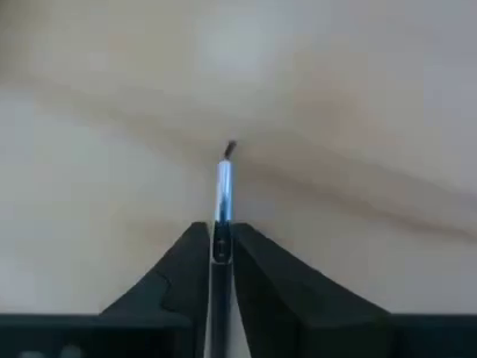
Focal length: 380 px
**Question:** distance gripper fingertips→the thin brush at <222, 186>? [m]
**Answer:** 0.016 m.

